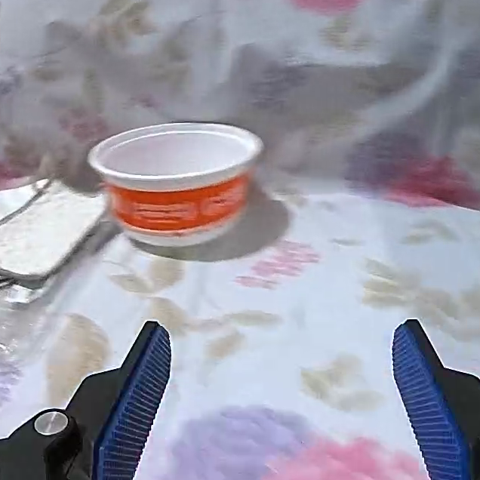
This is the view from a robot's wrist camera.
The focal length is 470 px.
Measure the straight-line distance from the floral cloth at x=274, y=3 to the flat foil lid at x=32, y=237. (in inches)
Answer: About 12.1 inches apart.
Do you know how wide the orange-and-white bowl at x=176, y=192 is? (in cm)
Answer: Roughly 12.2 centimetres.
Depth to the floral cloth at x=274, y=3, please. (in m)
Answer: 0.399 metres, roughly.
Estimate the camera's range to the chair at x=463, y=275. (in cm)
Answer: 33.3 centimetres or so.
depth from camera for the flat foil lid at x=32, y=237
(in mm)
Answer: 382 millimetres, roughly.
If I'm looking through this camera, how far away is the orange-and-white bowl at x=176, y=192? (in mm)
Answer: That's 345 millimetres.
